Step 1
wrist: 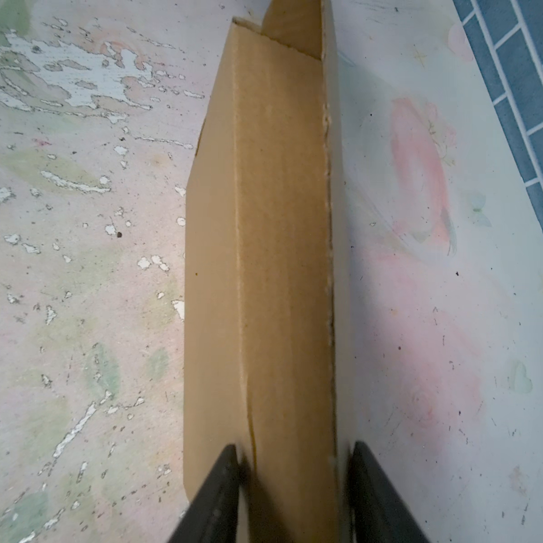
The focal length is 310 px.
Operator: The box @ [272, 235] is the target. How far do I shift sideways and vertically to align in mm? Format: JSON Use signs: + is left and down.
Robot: {"left_mm": 4, "down_mm": -57}
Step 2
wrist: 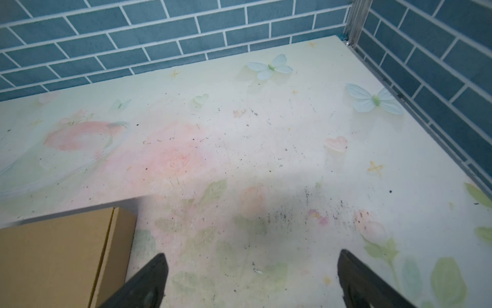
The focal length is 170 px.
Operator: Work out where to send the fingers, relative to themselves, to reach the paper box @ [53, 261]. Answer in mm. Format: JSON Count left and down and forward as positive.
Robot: {"left_mm": 236, "down_mm": 106, "forward_mm": 77}
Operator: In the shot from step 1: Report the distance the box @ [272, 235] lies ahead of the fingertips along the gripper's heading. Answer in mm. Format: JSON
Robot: {"estimate_mm": 31}
